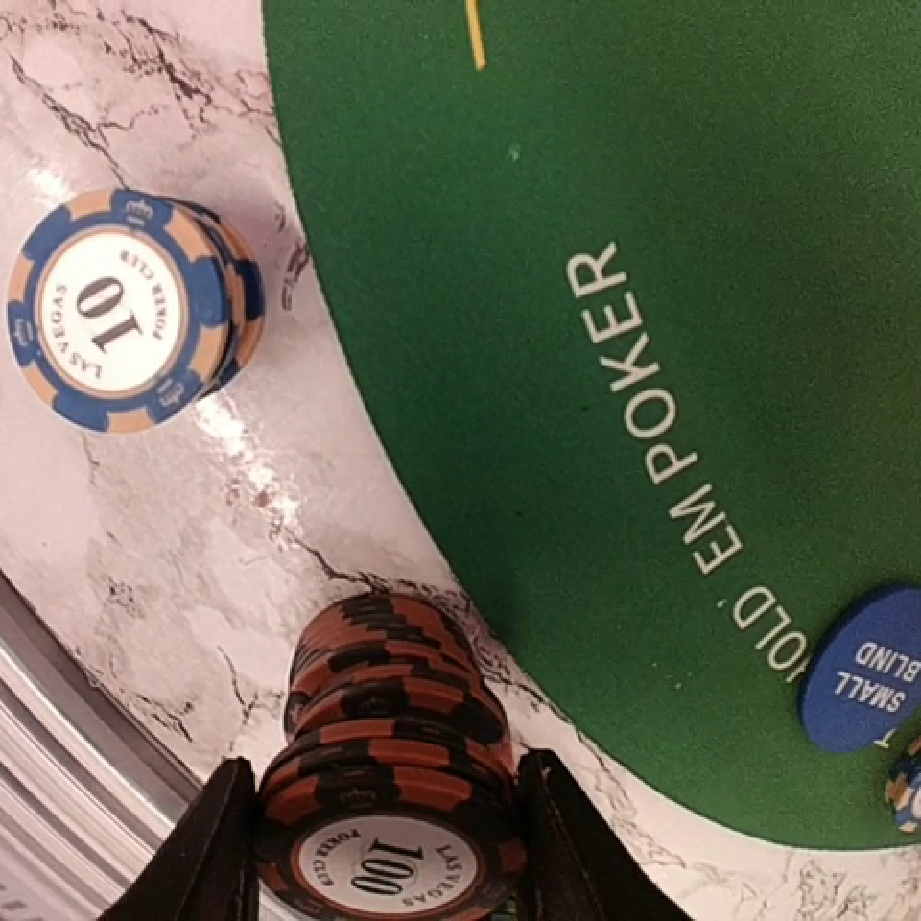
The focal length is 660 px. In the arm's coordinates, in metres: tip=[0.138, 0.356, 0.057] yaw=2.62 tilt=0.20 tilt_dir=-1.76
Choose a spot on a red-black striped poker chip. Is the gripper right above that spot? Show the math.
Red-black striped poker chip: at (354, 843)
Where the gripper would land: (387, 790)
Gap right in the picture ≈ -0.003 m
Gap up in the picture ≈ 0.002 m
Picture right, in the arm's axes = (cos(yaw), sin(yaw)) = (cos(2.62), sin(2.62)) = (-0.867, 0.498)
Picture up, in the arm's axes = (-sin(yaw), cos(yaw)) = (-0.498, -0.867)
Move = gap right * picture right + gap up * picture up = -0.003 * (-0.867, 0.498) + 0.002 * (-0.498, -0.867) = (0.002, -0.003) m
Target = tip + move = (0.138, 0.356) + (0.002, -0.003) = (0.140, 0.353) m
Length of the move = sqrt(0.002^2 + (-0.003)^2) = 0.004 m
Lined up (within 0.02 m)? 0.004 < 0.02, so yes
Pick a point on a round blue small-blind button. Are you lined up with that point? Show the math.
Round blue small-blind button: at (879, 662)
Where the gripper would land: (387, 790)
Gap right in the picture ≈ 0.121 m
Gap up in the picture ≈ -0.010 m, after correcting for the viewing angle (in raw pixels, the point is above the landing spot)
Picture right, in the arm's axes = (cos(yaw), sin(yaw)) = (cos(2.62), sin(2.62)) = (-0.867, 0.498)
Picture up, in the arm's axes = (-sin(yaw), cos(yaw)) = (-0.498, -0.867)
Move = gap right * picture right + gap up * picture up = 0.121 * (-0.867, 0.498) + (-0.010) * (-0.498, -0.867) = (-0.100, 0.069) m
Target = tip + move = (0.138, 0.356) + (-0.100, 0.069) = (0.038, 0.425) m
Length of the move = sqrt((-0.100)^2 + 0.069^2) = 0.121 m
Lined up (within 0.02 m)? 0.121 >= 0.02, so no
